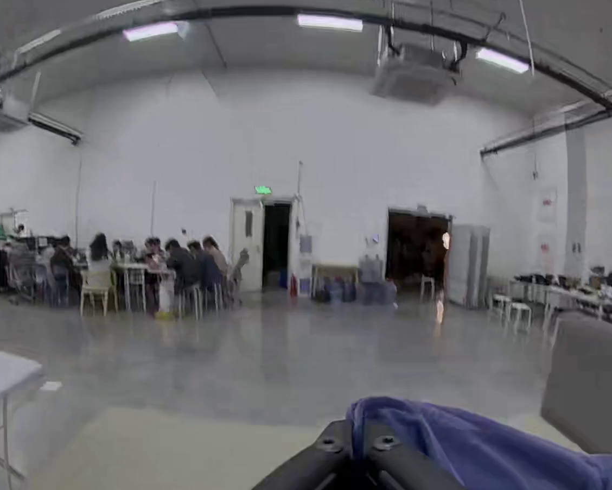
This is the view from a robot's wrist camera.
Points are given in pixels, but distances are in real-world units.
**Question:** Calculate the distance from point <291, 250> to point <226, 478>. Reply in plain English.
**Answer:** Roughly 6.09 m in a straight line.

**Question:** Calculate the distance from point <404, 353> to point <106, 106>. Reply in plain English.
**Answer:** Roughly 8.95 m in a straight line.

**Question:** Calculate the distance from point <266, 59> to point <185, 227>. Reply in plain English.
**Answer:** Roughly 4.25 m in a straight line.

**Question:** What depth does the camera see point <226, 478> at? Reply in plain English.
**Answer:** I'd estimate 0.76 m.

